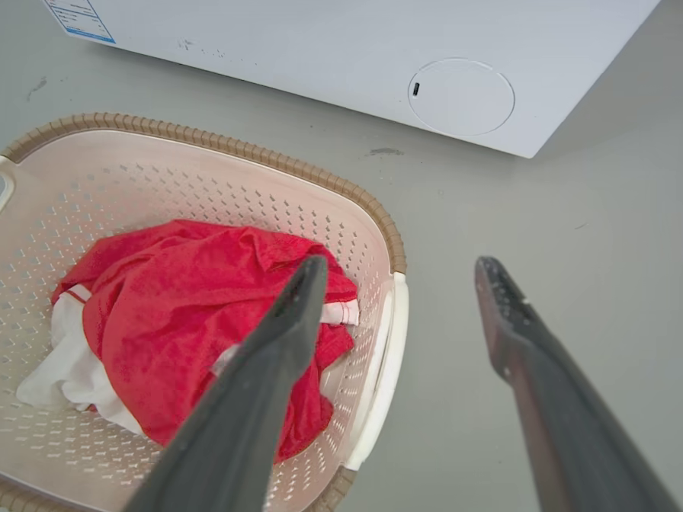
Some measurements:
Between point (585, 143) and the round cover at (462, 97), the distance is 24 cm.
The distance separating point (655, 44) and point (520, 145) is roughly 45 cm.
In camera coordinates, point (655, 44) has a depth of 58 cm.
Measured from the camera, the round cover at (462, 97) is 39 cm away.
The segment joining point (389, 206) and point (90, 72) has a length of 44 cm.
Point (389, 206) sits 45 cm from the camera.
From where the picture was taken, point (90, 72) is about 52 cm away.
